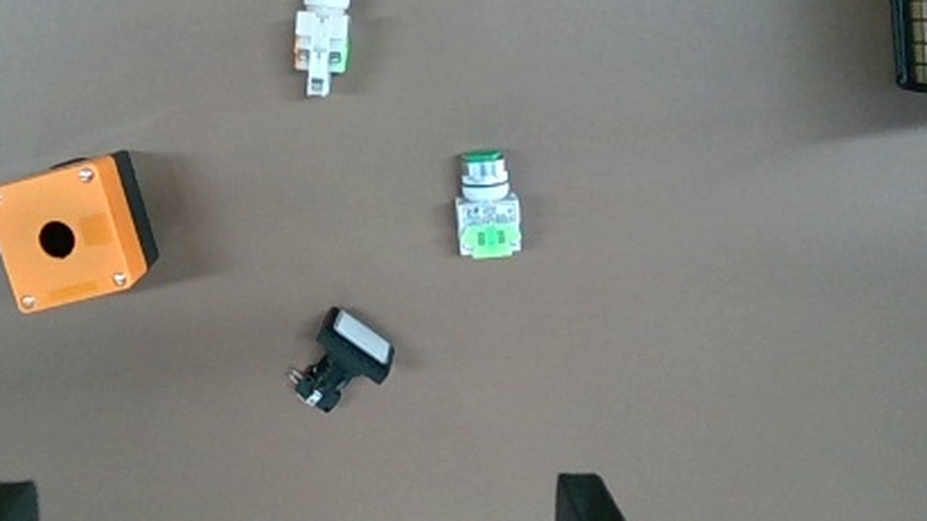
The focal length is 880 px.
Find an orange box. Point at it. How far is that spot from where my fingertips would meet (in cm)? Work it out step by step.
Where the fingertips would meet: pixel (304, 498), depth ≈ 16.4 cm
Orange box: pixel (68, 226), depth ≈ 50.4 cm
Ahead = object depth − fingertip depth = 50.4 − 16.4 = 34.0 cm
Right of the fingertips ≈ -15.7 cm
Down from the fingertips ≈ -2.8 cm
Straight-line distance = √(ahead² + right² + down²) = √(34.0² + (-15.7)² + (-2.8)²) = 37.6 cm
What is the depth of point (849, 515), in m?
0.581
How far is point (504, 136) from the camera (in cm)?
55.0
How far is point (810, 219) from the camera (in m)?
0.552
